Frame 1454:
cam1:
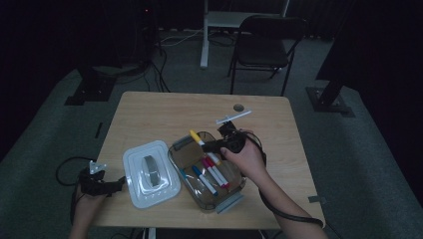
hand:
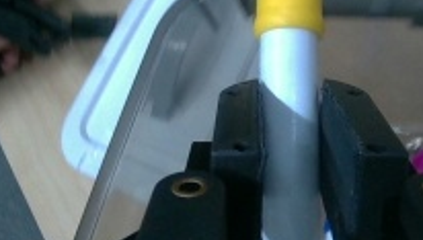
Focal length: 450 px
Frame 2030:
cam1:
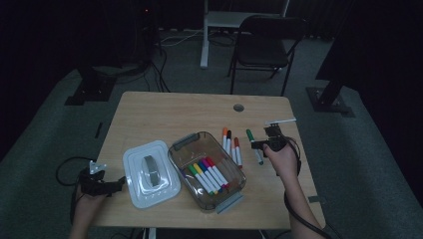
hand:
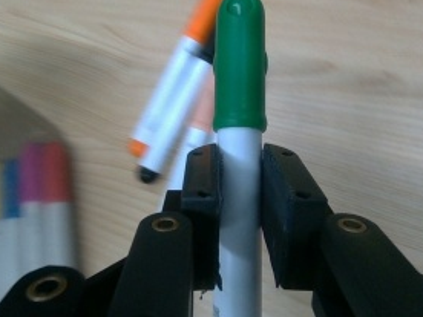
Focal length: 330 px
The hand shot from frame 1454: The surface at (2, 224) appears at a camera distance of forty-nine inches.
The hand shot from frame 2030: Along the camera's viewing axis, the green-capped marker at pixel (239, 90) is four inches out.
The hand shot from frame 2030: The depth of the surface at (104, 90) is ten inches.
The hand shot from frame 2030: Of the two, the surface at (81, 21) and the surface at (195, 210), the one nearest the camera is the surface at (195, 210).
